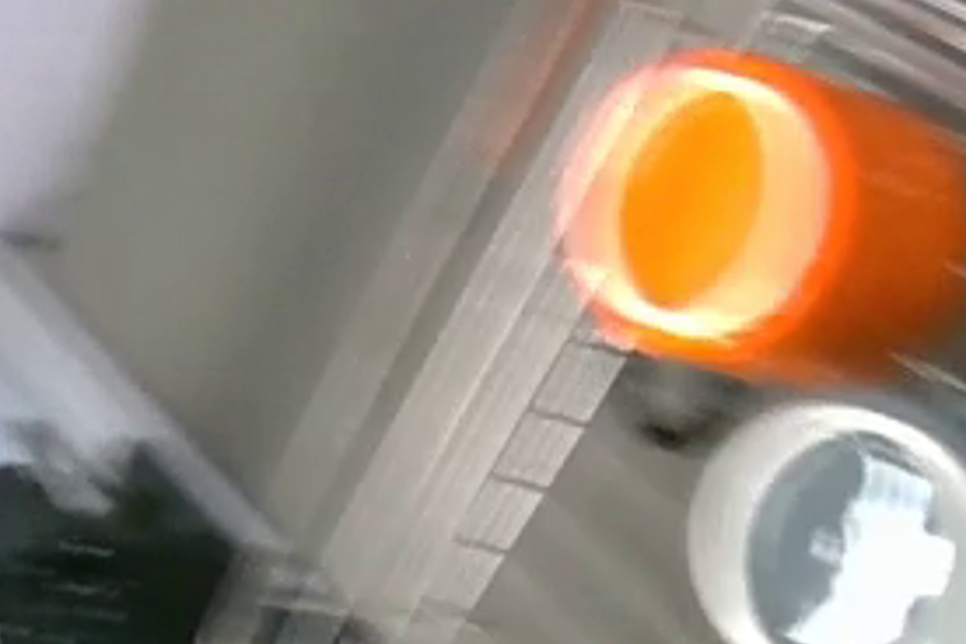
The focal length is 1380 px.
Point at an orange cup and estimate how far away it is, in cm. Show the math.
Pixel: (764, 222)
Edges: (724, 370), (821, 78)
Span in the image = sqrt((821 - 724)^2 + (370 - 78)^2) = 308 px
True span ≈ 7.9 cm
Distance from the camera = focal length * true span / span in the image = 1380 * 7.9 / 308 = 35.4 cm
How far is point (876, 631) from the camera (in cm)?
32.6
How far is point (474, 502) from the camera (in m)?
0.56
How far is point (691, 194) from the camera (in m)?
0.37
